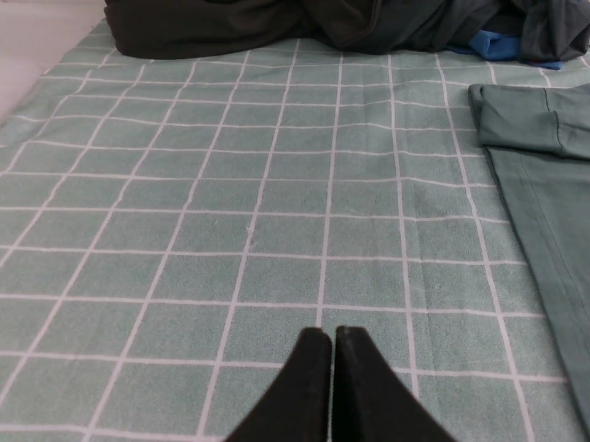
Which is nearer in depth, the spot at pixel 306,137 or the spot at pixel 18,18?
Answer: spot at pixel 306,137
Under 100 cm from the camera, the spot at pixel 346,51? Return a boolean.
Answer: true
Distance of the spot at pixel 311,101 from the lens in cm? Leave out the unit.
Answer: 49.2
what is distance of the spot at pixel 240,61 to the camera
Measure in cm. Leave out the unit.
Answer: 56.5
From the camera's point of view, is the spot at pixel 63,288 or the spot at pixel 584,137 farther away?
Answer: spot at pixel 584,137
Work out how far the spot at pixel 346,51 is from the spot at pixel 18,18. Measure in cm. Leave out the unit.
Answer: 43.8
